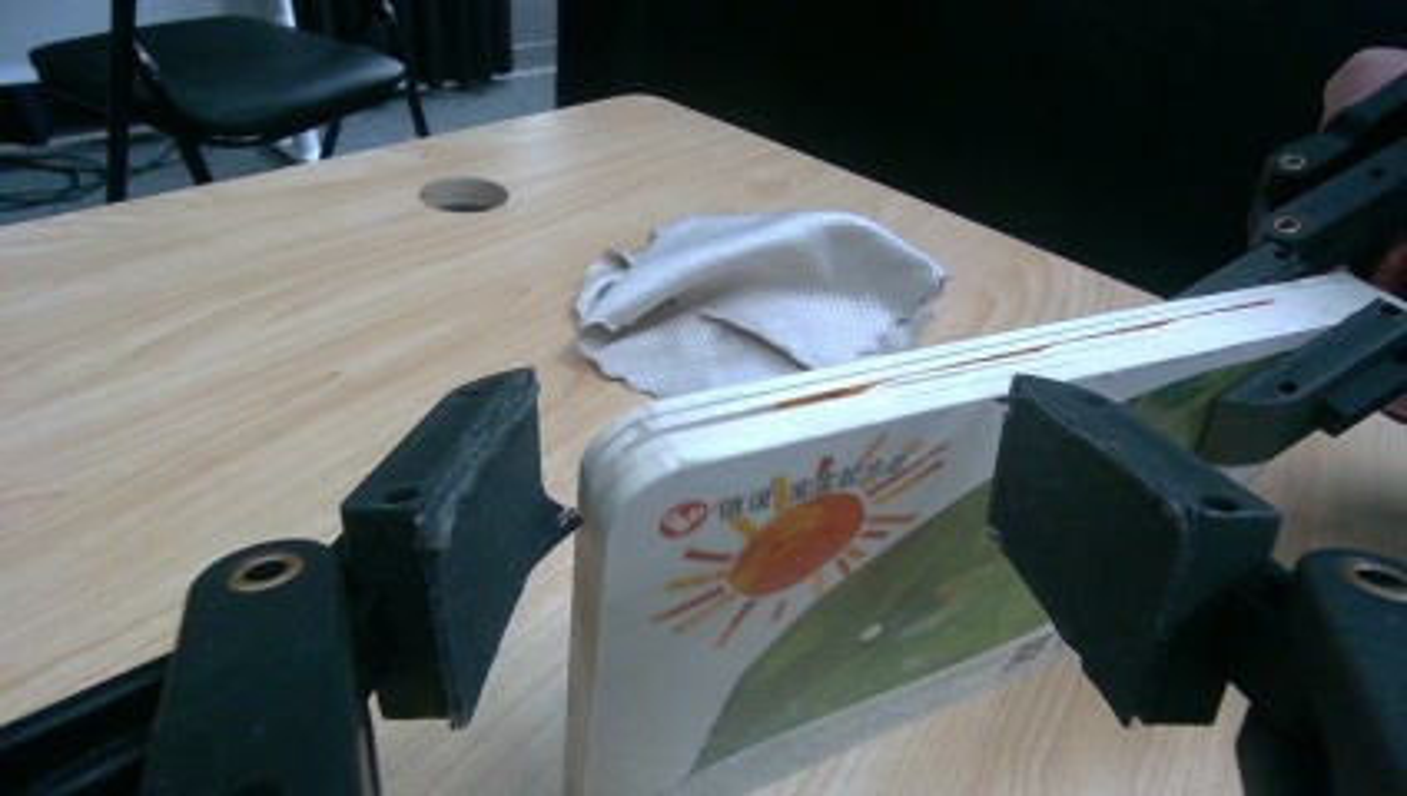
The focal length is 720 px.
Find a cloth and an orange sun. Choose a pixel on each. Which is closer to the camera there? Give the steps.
Cloth: at (754, 296), depth: about 33.1 cm
Orange sun: at (817, 529), depth: about 9.9 cm
Comparison: 9.9 < 33.1
Answer: orange sun
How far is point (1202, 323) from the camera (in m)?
0.15
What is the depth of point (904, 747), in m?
0.19
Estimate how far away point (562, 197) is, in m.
0.43
